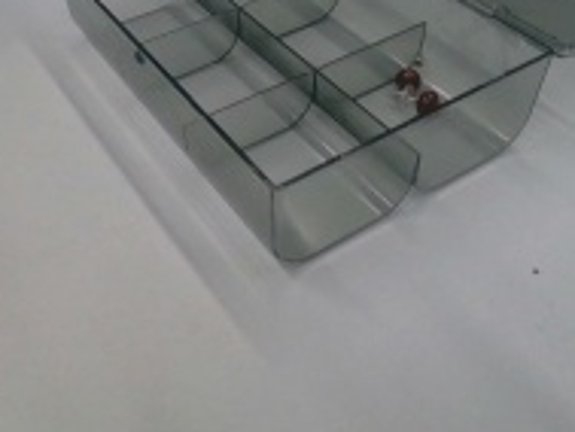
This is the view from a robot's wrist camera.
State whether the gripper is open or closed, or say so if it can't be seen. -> No gripper is visible
Of the beads at (418, 92) and the point at (1, 342), which has the smaller depth? -> the point at (1, 342)
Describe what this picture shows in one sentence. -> A transparent, grey-tinted plastic organizer with several compartments sits on a white surface, with a couple of small, round reddish-brown objects in one compartment.
